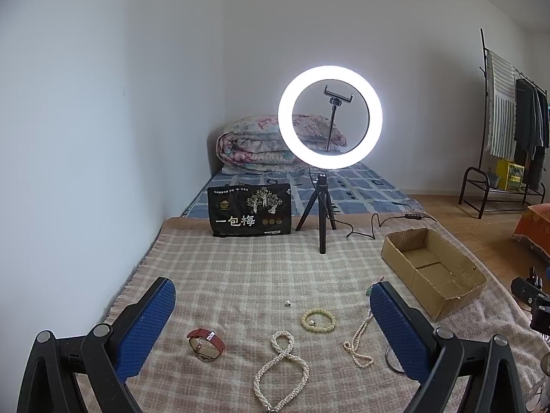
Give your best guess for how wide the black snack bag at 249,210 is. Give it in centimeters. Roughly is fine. 15 centimeters
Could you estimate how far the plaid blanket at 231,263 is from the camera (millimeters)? 560 millimeters
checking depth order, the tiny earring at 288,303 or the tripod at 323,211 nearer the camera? The tiny earring
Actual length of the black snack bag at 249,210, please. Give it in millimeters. 235 millimeters
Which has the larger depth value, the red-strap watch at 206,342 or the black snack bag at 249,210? The black snack bag
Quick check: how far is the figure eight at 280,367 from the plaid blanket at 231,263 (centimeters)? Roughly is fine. 30 centimeters
